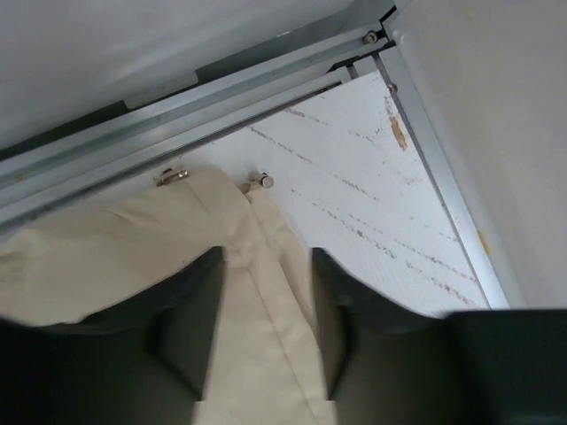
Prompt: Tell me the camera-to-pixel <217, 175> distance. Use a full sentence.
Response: The estimated depth of pixel <217, 175> from the camera is 25.3 centimeters.

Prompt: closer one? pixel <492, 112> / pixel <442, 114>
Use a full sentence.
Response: Out of pixel <492, 112> and pixel <442, 114>, closest to the camera is pixel <492, 112>.

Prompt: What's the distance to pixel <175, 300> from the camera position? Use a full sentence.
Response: Pixel <175, 300> has a depth from the camera of 8.7 centimeters.

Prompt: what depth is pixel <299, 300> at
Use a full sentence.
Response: The z-distance from the camera to pixel <299, 300> is 27.0 centimeters.

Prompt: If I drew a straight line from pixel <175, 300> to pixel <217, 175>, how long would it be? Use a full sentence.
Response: Pixel <175, 300> and pixel <217, 175> are 17.6 centimeters apart.

